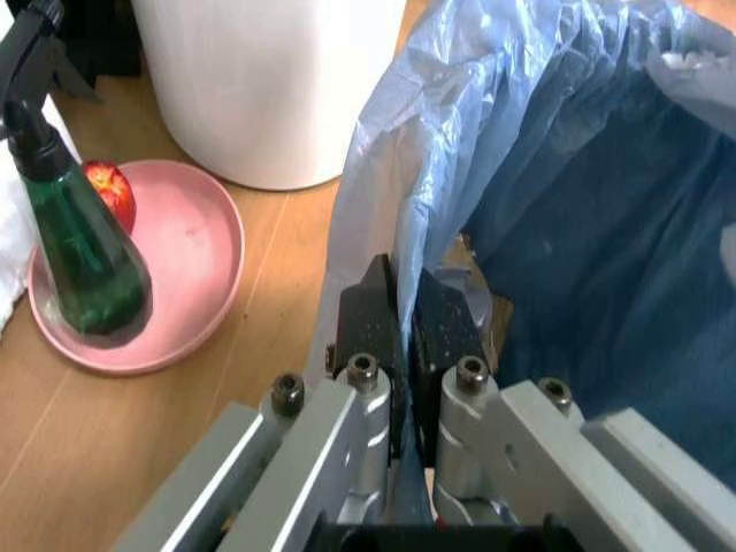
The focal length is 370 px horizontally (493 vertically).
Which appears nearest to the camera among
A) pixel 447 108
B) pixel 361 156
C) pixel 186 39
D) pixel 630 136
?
pixel 447 108

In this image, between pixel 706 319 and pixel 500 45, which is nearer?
pixel 500 45

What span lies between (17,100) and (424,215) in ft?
0.931

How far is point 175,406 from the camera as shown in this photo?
382 mm

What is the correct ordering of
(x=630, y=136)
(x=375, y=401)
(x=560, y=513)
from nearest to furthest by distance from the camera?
(x=560, y=513)
(x=375, y=401)
(x=630, y=136)

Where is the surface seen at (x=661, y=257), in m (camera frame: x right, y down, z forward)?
(0.168, -0.009, 0.209)

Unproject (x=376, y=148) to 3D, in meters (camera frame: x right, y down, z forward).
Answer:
(0.004, -0.036, 0.138)

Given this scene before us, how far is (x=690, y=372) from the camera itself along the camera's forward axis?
0.207 meters

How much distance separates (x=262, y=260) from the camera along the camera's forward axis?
477 millimetres

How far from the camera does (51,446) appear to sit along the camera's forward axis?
0.344m

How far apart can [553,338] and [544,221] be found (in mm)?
82

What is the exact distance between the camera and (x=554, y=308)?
26.9cm

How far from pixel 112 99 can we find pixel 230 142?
20.7 centimetres

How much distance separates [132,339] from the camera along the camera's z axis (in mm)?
390

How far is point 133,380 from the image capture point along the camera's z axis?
0.383 meters

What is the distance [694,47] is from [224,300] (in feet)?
1.348

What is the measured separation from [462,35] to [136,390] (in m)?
0.397

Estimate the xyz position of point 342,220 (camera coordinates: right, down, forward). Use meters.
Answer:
(-0.010, -0.018, 0.159)

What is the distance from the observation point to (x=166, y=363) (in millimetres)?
383

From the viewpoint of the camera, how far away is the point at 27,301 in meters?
0.386

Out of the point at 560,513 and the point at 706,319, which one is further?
the point at 706,319

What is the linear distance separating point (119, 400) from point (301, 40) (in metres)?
0.336

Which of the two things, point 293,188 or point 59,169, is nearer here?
point 59,169
